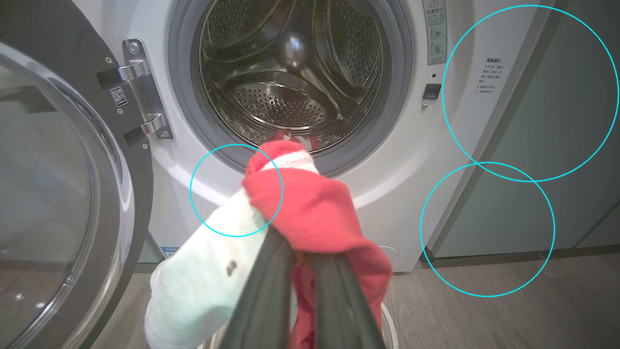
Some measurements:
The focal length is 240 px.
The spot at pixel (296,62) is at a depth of six hundred thirty-five millimetres.
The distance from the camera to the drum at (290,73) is six hundred fifty-two millimetres.
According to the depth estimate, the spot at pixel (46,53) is one hundred eighty-eight millimetres from the camera.
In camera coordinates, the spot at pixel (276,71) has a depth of six hundred fifty-two millimetres.
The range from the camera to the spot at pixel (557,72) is three hundred sixteen millimetres.
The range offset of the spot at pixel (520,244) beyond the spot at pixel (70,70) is three hundred fifty-six millimetres.
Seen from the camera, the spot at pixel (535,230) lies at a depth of five hundred thirty-three millimetres.
